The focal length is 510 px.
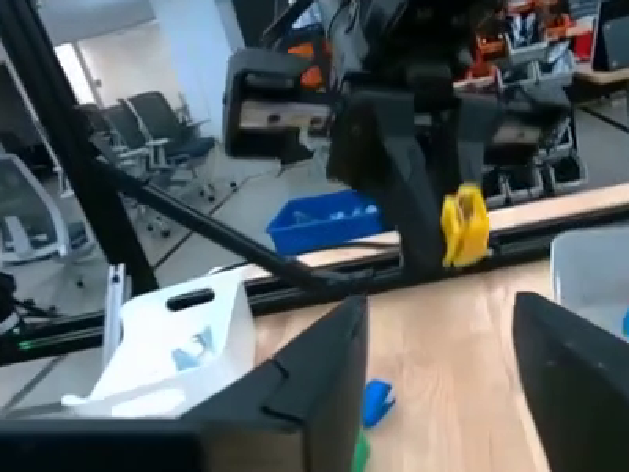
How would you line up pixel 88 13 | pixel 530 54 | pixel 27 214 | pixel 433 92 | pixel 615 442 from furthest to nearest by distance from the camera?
1. pixel 88 13
2. pixel 27 214
3. pixel 530 54
4. pixel 433 92
5. pixel 615 442

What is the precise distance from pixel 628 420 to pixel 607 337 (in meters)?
0.02

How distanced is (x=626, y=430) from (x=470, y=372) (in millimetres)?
407

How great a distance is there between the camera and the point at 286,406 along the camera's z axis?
6.2 cm

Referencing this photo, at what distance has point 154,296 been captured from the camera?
62.0 centimetres

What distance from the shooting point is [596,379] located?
6.6 cm

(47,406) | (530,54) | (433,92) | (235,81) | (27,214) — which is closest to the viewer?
(235,81)

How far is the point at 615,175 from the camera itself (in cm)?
266.3

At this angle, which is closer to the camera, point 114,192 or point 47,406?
point 114,192

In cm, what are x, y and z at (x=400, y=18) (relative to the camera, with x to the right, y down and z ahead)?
(3.9, -10.0, 22.8)

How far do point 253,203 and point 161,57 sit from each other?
2120 mm

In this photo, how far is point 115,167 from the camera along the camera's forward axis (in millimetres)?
618

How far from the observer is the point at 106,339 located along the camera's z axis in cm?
60.9

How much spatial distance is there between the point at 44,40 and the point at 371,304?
0.46 meters

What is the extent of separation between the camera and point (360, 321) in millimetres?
91

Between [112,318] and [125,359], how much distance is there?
0.260ft

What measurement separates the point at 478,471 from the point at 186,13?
5364mm

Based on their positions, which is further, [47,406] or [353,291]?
[47,406]

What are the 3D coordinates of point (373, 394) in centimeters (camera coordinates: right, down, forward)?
(5.0, 13.2, 42.5)

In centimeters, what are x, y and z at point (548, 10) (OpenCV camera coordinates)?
(93.5, -90.8, 191.1)

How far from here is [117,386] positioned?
51.3 cm

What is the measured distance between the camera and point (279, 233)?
90.61 inches

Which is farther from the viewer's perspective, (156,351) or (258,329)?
(258,329)
